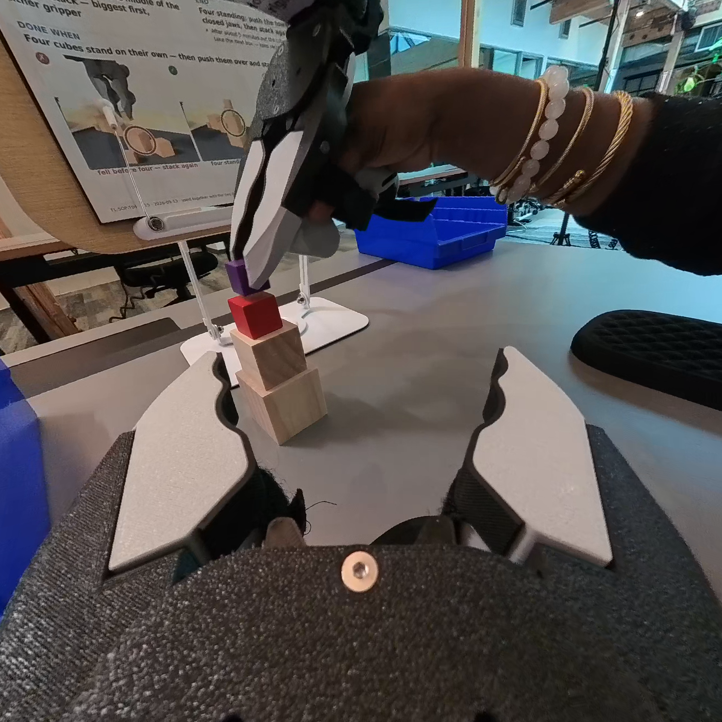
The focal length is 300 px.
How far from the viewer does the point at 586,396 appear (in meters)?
0.257

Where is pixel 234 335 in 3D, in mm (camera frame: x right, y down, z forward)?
(-94, -19, 224)

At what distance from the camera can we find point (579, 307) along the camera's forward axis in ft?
1.294

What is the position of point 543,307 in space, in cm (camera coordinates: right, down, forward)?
(24.4, -7.1, 40.6)

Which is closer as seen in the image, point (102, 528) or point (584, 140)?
point (102, 528)

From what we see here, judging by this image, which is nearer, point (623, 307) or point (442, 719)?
point (442, 719)

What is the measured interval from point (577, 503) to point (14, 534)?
250 millimetres

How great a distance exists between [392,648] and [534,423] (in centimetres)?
6.3

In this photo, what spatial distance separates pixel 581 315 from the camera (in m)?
0.376

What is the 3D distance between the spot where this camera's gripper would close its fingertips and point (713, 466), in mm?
241

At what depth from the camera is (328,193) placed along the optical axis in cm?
18.4

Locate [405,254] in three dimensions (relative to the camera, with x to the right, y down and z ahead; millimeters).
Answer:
(92, -224, 633)

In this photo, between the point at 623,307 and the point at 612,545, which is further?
the point at 623,307

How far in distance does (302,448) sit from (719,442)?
293 millimetres

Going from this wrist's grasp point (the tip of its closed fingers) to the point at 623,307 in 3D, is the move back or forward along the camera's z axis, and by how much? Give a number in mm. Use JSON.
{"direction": "forward", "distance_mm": 237}

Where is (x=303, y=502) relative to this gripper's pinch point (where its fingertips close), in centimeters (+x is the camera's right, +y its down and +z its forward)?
(-3.8, 10.2, 5.6)

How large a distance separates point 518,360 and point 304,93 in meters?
0.174

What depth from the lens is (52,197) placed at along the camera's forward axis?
0.229 m

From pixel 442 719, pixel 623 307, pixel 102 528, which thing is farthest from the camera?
pixel 623 307

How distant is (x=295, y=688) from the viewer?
0.039 meters

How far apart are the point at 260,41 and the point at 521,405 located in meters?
0.415

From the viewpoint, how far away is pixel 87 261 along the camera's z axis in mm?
1432

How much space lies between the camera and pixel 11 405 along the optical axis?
0.248 m

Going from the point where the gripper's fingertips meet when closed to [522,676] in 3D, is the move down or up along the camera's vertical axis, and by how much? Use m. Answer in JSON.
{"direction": "down", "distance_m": 0.049}

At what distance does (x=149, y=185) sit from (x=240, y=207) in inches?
4.87

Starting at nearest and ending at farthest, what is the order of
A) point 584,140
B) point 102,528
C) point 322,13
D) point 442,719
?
point 442,719 < point 102,528 < point 322,13 < point 584,140

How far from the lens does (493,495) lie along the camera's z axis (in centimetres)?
6.5
